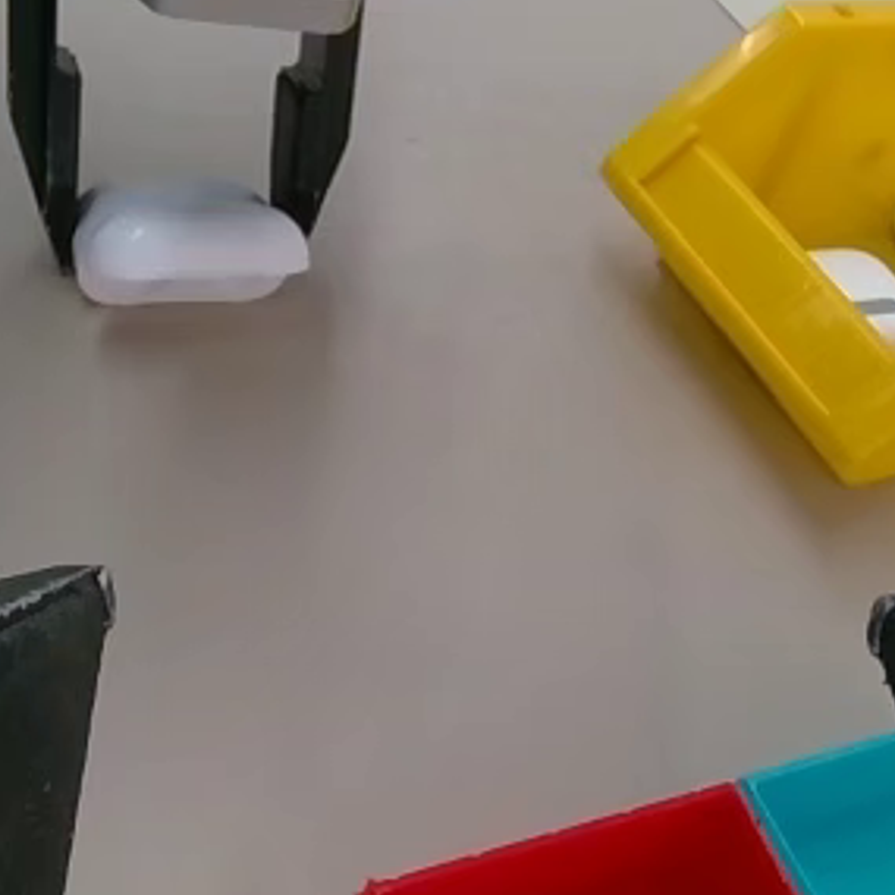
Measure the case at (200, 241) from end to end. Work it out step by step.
Actual size ≈ 5.8 cm
Opposite edges: (73, 246), (305, 238)
Size in pixels = √((305 - 73)² + (246 - 238)²) = 232 px
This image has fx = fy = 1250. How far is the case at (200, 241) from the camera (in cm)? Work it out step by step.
Depth = focal length × actual size / size in pixels = 1250 × 5.8 / 232 = 31.2 cm
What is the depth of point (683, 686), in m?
0.280
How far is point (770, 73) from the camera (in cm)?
34.5
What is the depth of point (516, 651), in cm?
27.6
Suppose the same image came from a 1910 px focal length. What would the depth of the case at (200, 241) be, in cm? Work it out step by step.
Depth = focal length × actual size / size in pixels = 1910 × 5.8 / 232 = 47.8 cm
